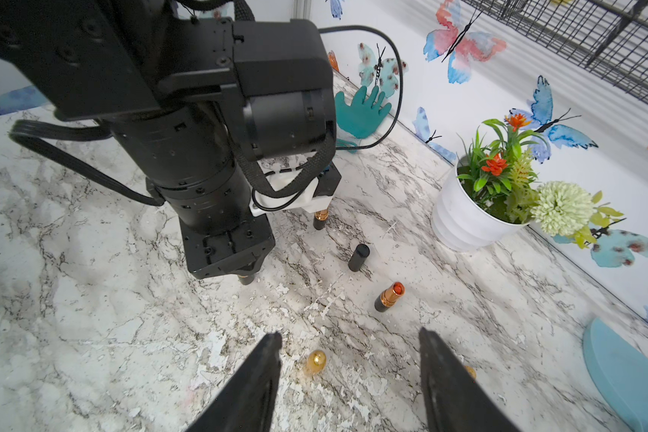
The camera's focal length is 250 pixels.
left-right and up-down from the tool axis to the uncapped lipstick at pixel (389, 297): 54 mm to the right and 144 mm down
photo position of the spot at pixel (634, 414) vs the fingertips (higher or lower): Lower
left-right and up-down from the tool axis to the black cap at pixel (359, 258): 19 mm to the right and 126 mm down
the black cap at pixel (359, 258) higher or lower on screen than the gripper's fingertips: Higher
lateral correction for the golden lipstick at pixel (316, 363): Left
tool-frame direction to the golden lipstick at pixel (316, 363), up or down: Down
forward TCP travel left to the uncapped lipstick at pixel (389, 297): 167 mm
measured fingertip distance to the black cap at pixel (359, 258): 248 mm
